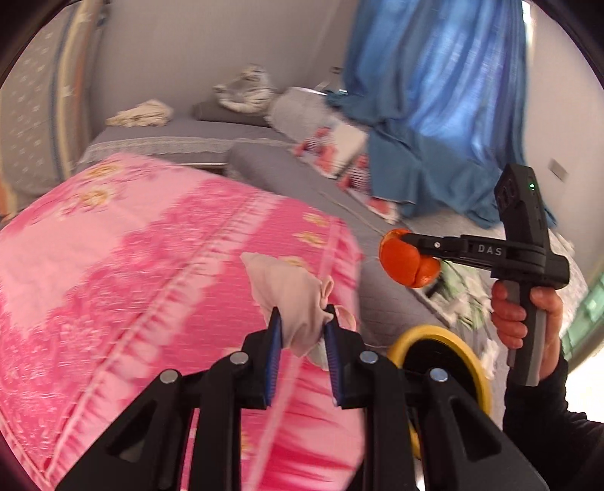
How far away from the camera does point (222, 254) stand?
1.077 ft

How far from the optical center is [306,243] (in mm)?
402

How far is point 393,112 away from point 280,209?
1.16 metres

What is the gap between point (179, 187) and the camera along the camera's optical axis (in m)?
0.43

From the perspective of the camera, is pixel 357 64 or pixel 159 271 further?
pixel 357 64

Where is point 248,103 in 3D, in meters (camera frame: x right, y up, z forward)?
(-0.487, 1.398, 1.747)

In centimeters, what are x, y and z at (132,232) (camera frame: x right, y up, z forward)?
(-27.7, 3.9, 30.4)

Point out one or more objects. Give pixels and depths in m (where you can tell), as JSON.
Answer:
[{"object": "yellow-rimmed bin", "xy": [473, 362], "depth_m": 0.351}, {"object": "folded pink floral quilt", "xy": [150, 264], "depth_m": 0.276}, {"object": "crumpled pinkish tissue", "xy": [290, 294]}, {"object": "grey bed", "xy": [302, 177], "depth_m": 1.084}]

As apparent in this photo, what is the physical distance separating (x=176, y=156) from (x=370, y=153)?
109.1 centimetres

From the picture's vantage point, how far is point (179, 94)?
4.938 ft

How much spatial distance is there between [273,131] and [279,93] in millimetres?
616

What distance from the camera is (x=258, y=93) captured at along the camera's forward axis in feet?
5.69

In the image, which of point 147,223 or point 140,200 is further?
point 140,200

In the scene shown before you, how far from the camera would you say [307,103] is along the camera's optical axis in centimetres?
165.8

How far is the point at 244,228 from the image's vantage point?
388 millimetres

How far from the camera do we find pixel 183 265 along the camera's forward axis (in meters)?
0.29

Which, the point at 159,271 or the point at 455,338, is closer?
the point at 159,271

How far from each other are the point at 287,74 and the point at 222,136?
1341 mm
